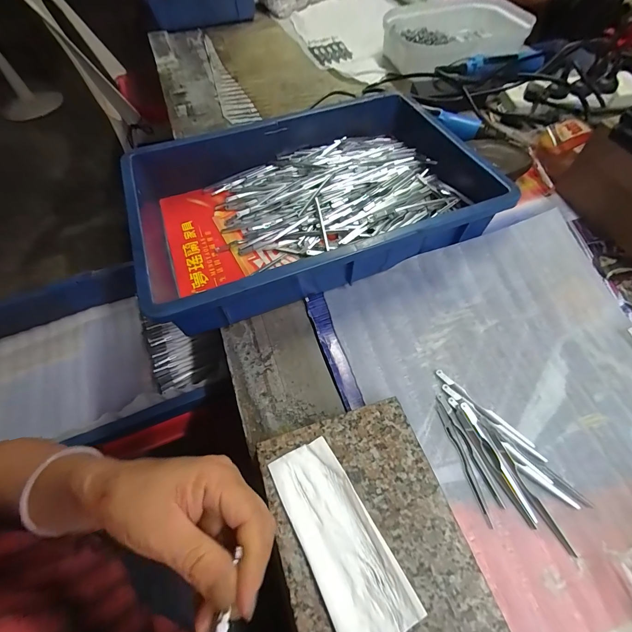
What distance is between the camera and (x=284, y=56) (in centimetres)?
77.0

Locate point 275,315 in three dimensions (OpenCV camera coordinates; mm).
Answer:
(-49, -1, 379)

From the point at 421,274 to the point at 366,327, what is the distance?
10.2 cm

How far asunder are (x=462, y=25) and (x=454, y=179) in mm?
547

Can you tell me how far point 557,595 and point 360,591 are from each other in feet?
0.510

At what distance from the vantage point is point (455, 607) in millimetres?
216

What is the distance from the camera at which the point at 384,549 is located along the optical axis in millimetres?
226

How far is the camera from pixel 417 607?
0.206 metres

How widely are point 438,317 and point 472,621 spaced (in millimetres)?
260

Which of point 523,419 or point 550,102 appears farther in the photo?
point 550,102

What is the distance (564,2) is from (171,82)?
141.7 cm

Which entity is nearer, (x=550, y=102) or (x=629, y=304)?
(x=629, y=304)

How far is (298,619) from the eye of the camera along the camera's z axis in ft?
0.699

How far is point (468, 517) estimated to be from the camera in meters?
0.266

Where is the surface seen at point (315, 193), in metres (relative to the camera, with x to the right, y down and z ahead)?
(-0.001, -0.173, 0.451)

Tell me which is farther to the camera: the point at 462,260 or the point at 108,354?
the point at 108,354

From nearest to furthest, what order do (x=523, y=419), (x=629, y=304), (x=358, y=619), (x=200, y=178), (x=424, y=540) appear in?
(x=358, y=619) < (x=424, y=540) < (x=523, y=419) < (x=629, y=304) < (x=200, y=178)

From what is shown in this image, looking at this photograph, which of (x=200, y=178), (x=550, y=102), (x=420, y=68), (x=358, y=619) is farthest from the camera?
(x=420, y=68)

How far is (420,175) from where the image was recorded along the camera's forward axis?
46.1 cm

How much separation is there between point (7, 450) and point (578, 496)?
19.91 inches

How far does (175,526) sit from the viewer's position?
0.186m

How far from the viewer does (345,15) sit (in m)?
0.938

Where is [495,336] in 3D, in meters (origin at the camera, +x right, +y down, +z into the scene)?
(0.201, 0.022, 0.357)
